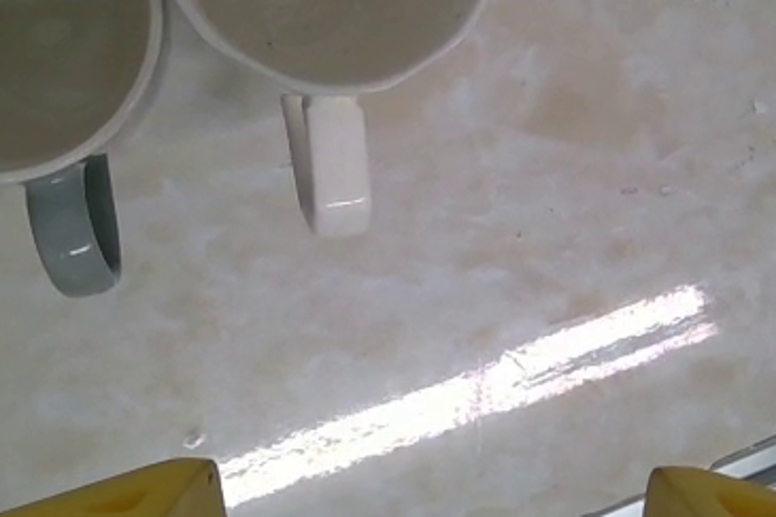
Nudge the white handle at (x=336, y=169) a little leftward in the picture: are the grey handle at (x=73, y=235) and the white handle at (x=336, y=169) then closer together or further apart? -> Closer together.
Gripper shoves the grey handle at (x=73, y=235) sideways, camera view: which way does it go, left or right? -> Left.
